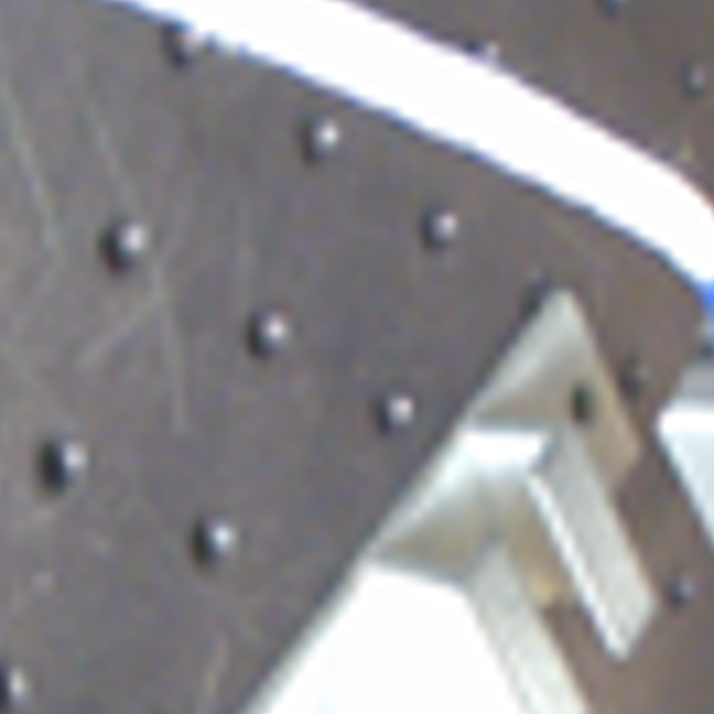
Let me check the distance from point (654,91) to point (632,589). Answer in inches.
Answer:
They're about 3.1 inches apart.
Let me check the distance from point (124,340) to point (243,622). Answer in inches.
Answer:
They're about 1.4 inches apart.
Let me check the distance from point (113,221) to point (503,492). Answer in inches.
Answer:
They're about 2.8 inches apart.
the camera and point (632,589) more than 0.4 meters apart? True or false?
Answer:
False.
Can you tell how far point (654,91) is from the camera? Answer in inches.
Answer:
Depth: 8.6 inches.
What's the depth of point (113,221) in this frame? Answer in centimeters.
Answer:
Looks like 16.2 centimeters.
